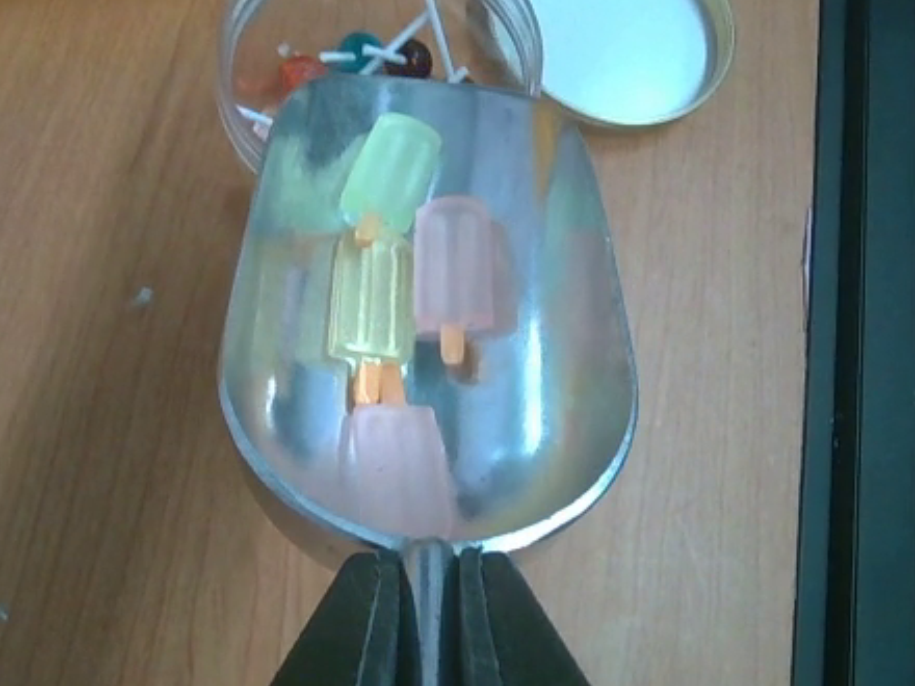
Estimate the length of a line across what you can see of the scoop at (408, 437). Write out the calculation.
Physical size ~ 5.1 cm
Edges: (224, 406), (616, 472)
Size in the image = sqrt((616 - 224)**2 + (472 - 406)**2) = 398 px
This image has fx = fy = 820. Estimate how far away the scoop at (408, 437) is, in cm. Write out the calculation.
Distance from the camera = focal length * physical size / size in the image = 820 * 5.1 / 398 = 10.5 cm
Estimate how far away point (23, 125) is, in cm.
24.9
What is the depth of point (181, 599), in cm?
21.4
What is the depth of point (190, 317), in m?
0.237
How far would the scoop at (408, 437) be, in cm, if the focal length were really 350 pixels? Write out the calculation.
Distance from the camera = focal length * physical size / size in the image = 350 * 5.1 / 398 = 4.5 cm
